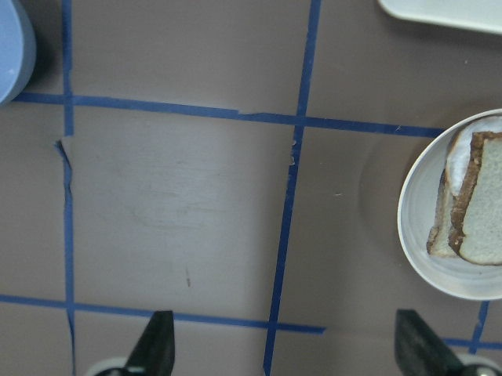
Suppose the arm on whichever side of the frame is closer handles the blue bowl at (18, 46). Is that the right-side arm? Answer in JSON.
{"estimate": "no"}
Which vertical edge of the frame is the closest one to the blue bowl at (18, 46), left or right? Answer in JSON.
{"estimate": "left"}
From the middle of the image, which direction, left or right, should a sideways sweep go so that it meets the plate at (460, 278) on its way to the border? Answer in JSON.
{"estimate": "right"}
Say the plate at (460, 278) is blown leftward. Does it drift toward the middle or the edge of the image? Answer in JSON.
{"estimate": "the middle"}
